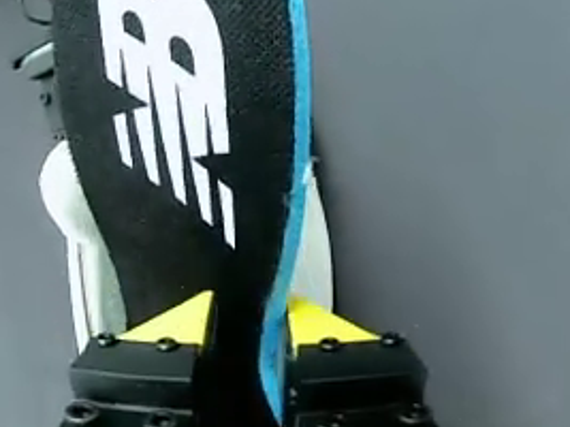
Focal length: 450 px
Pick the nearer of the surface at [244, 218] and the surface at [18, 398]. Tell me briefly. The surface at [244, 218] is closer.
I'd like the distance from the camera to the surface at [41, 135]. Tell me briefly. The camera is 24.5 cm from the surface at [41, 135].
At what distance from the camera does the surface at [176, 210] appear? Tell me briefly. Around 10.7 cm.
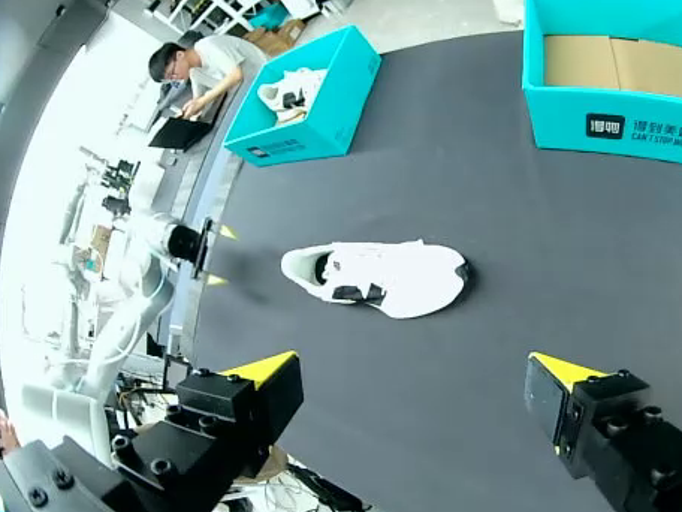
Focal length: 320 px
Pick the nearer of the shoe seen at [380, 277] and the surface at [286, 313]. Tell me briefly. The shoe seen at [380, 277] is closer.
I'd like the distance from the camera to the surface at [579, 482]. Tell me briefly. The camera is 24.7 cm from the surface at [579, 482].
At what distance from the camera does the surface at [413, 437] appear? Tell me briefly. Around 42.3 cm.
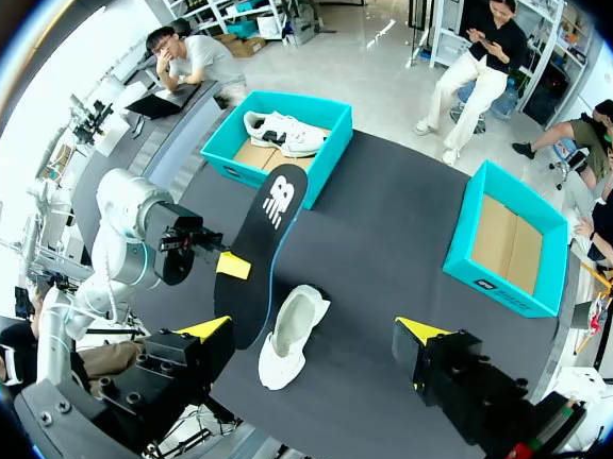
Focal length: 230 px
Pick the nearer of the surface at [229, 176] and the white shoe seen at [293, 329]. Tell me briefly. The white shoe seen at [293, 329] is closer.
I'd like the distance from the camera to the surface at [148, 268]. Tell me briefly. The camera is 34.3 cm from the surface at [148, 268].
At what distance from the camera does the surface at [137, 179] appear? Tell me briefly. Around 30.3 cm.
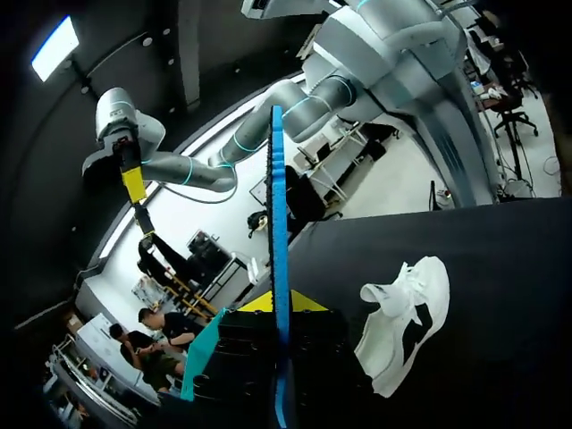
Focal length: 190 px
Pick the nearer of the surface at [206, 315] and the surface at [362, 179]. Tell me briefly. The surface at [206, 315] is closer.
I'd like the distance from the camera to the surface at [340, 246]. Tell me briefly. The camera is 71.1 cm from the surface at [340, 246].
At what distance from the camera does the surface at [360, 160] appear? Tell me briefly. Around 410.0 cm.
